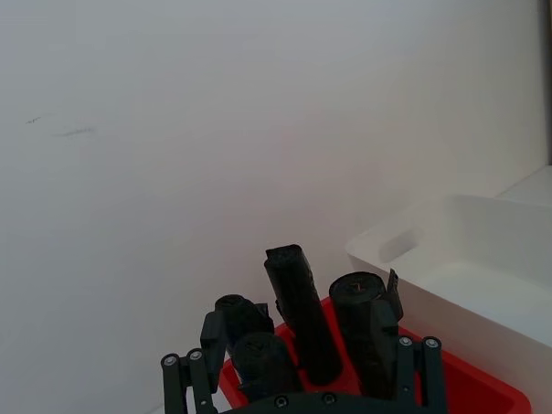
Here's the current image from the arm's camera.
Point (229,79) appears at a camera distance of 44.6cm.
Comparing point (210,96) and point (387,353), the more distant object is point (210,96).
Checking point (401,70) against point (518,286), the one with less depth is point (518,286).
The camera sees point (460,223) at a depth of 51.8cm.
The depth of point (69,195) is 39.1cm.
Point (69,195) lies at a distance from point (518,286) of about 55.6cm.
